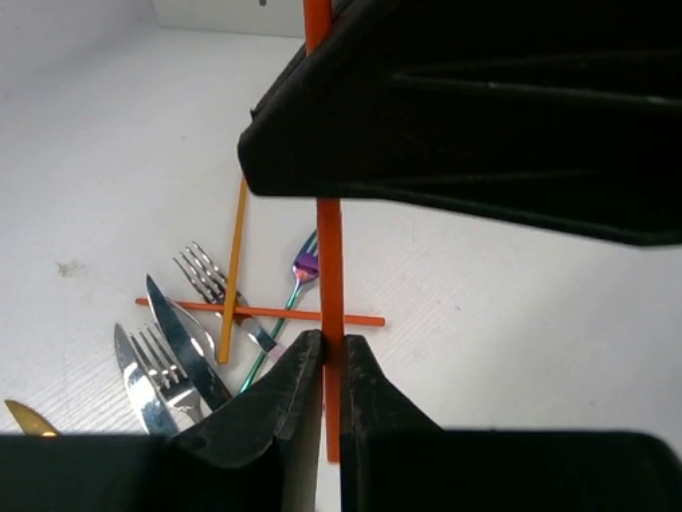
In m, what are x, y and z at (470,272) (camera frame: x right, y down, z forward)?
(0.109, 0.014, 0.439)

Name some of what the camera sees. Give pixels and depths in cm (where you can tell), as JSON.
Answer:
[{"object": "white table", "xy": [63, 156], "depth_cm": 43.4}, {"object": "orange utensil", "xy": [329, 230], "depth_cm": 12.1}, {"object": "copper-orange utensil", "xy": [329, 257]}]

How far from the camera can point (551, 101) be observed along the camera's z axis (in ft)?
0.265

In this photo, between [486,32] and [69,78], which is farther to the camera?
[69,78]

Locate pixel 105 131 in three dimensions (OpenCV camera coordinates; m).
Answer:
(-0.197, -0.104, 0.446)

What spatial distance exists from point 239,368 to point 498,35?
34.5 cm

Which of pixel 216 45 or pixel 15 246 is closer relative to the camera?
pixel 15 246

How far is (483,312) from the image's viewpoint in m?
0.427

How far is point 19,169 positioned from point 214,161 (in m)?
0.152

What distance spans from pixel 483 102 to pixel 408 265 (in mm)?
354

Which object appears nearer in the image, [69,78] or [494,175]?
[494,175]

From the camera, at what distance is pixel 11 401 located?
0.361 metres

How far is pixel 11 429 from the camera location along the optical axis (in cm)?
35.6

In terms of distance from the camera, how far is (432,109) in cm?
8.7

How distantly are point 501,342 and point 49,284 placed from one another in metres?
0.353

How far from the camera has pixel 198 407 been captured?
0.373m

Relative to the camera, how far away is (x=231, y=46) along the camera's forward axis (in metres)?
0.492

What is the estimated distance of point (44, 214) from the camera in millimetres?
414
